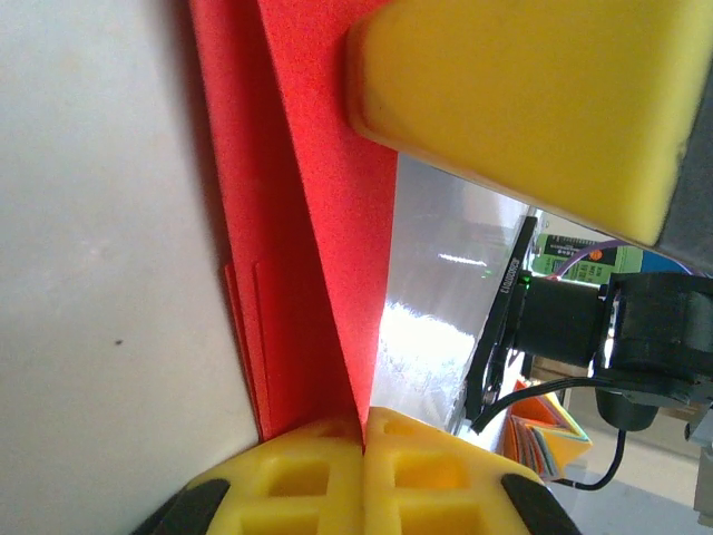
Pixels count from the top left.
3D dist point (217, 344) to point (422, 197) (mm):
85
Euclidean point (304, 457)–point (388, 373) (mm):
68
depth at point (388, 373) (mm):
136
